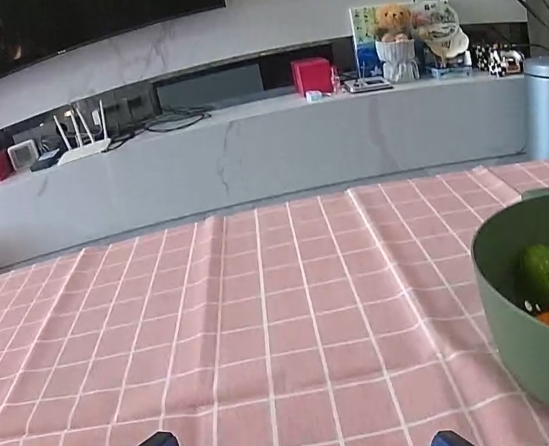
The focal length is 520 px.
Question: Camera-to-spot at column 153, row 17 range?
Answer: 172 cm.

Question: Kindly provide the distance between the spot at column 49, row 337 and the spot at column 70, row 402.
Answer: 12 cm.

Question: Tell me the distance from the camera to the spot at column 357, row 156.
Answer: 179 cm.

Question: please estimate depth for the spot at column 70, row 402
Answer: 37 cm.

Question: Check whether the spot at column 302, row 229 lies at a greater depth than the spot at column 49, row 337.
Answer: Yes.

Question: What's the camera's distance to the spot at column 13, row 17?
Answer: 166 cm.

